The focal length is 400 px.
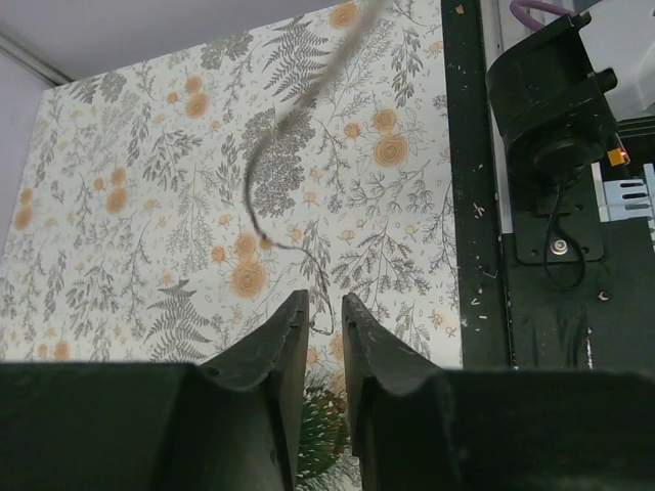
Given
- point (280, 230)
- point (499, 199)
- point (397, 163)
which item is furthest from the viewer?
point (280, 230)

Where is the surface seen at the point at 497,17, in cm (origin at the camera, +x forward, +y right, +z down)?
(44.5, 19.1, -26.1)

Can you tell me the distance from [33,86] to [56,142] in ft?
0.454

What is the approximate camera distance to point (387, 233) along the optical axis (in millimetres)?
424

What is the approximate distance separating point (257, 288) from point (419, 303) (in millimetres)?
184

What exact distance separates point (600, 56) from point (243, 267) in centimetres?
38.2

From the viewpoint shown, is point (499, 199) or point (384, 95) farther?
point (384, 95)

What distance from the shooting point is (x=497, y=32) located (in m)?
0.441

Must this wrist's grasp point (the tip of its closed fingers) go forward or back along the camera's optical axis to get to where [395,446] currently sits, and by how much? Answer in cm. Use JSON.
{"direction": "back", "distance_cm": 9.8}

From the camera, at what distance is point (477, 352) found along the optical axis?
14.63 inches

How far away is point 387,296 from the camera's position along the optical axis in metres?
0.406

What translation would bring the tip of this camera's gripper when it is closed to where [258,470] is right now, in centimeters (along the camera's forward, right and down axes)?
(-8.9, -0.9, 1.4)

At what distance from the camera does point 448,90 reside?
459 mm

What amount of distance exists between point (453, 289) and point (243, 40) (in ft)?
1.518

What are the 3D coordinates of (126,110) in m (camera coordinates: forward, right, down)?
(0.627, -0.321, -0.219)

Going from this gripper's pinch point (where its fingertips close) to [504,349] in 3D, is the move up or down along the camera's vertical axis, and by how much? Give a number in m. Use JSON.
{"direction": "down", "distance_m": 0.073}

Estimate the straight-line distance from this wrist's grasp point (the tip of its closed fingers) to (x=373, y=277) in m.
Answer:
0.272

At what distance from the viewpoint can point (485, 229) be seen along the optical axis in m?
0.406

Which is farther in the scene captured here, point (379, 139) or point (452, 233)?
point (379, 139)

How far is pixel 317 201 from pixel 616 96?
11.58 inches

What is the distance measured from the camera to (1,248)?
0.642 m

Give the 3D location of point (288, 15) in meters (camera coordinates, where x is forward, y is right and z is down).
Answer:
(0.569, -0.059, -0.336)

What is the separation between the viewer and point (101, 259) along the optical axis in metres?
0.561

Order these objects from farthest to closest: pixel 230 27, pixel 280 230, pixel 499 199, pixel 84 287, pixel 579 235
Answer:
pixel 230 27 > pixel 84 287 > pixel 280 230 > pixel 499 199 > pixel 579 235

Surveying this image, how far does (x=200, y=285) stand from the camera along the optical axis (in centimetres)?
49.0

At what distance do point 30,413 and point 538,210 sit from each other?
0.403 metres

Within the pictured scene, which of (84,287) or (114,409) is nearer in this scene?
(114,409)
